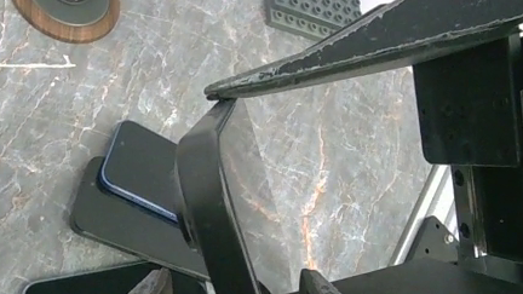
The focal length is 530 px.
If you want to line up with the phone at pixel column 138, row 171, is it a left or a right move? Answer in JSON.

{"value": "left"}

What forward advance puts the fingertips level with the phone at pixel column 138, row 171? Measure in centimeters. Answer in JSON.

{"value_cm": 22.3}

